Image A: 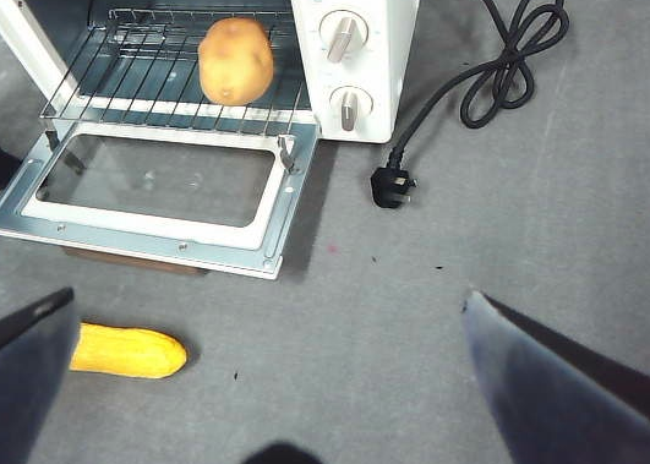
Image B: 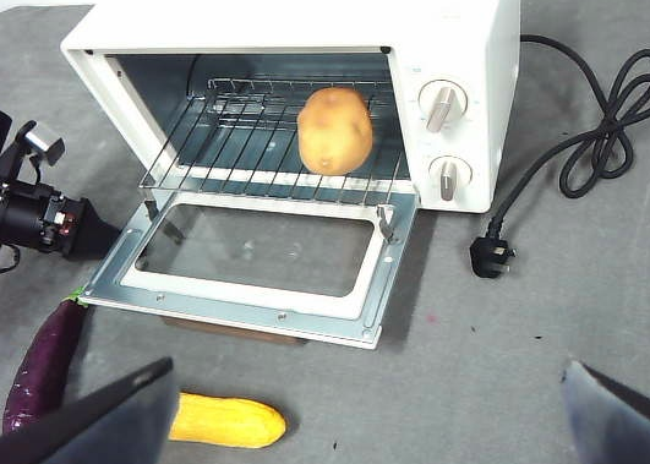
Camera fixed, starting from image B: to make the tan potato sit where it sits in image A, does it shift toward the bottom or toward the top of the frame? toward the top
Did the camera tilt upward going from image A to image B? yes
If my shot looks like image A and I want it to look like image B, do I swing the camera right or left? left
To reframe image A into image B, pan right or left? left
